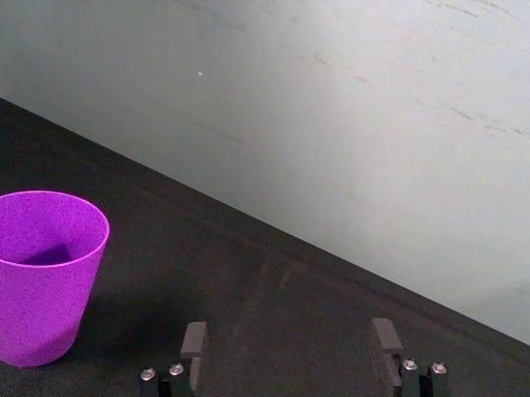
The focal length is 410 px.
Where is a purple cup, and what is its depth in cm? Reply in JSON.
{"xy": [38, 240], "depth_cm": 23.1}
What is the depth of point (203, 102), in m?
0.73
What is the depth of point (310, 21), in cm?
62.7
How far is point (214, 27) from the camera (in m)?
0.68
